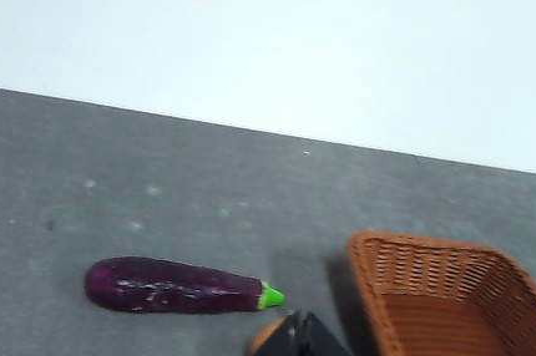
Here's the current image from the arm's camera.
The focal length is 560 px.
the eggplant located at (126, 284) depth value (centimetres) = 44.9
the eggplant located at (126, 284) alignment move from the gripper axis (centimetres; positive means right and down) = (-13.8, 13.5)
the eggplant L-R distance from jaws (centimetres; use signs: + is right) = -13.8
